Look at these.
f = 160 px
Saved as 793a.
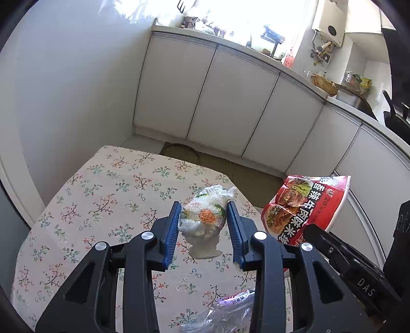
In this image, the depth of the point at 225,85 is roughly 818 mm.
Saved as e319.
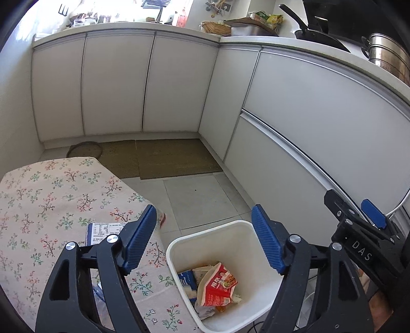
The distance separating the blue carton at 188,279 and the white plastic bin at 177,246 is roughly 192 mm.
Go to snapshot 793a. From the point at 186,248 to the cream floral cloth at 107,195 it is 220 mm.
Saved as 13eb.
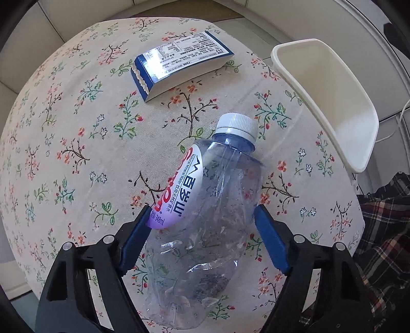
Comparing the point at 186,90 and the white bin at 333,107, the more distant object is the white bin at 333,107.
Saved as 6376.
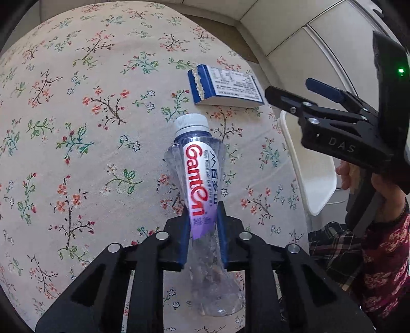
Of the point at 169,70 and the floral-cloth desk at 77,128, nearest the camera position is the floral-cloth desk at 77,128.
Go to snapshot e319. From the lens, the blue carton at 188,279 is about 377 mm away.
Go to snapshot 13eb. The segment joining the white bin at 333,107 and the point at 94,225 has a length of 502 mm.
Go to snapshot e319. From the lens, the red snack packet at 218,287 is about 351 mm away.
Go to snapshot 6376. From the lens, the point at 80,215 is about 104 mm away.
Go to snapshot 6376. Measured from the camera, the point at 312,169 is 394 mm away.
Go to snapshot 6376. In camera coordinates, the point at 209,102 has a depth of 180 mm.
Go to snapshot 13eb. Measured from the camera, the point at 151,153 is 133 mm away.
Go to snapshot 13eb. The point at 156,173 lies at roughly 131 mm from the camera.
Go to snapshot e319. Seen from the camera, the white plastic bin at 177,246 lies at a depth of 287 mm.
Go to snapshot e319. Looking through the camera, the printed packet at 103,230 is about 239 mm away.
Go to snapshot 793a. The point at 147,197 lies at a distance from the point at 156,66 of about 788 mm.
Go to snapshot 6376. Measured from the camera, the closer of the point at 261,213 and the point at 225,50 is the point at 261,213.
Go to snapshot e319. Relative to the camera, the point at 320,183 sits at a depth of 379 mm.
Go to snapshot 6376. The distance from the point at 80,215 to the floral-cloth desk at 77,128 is 83 mm.
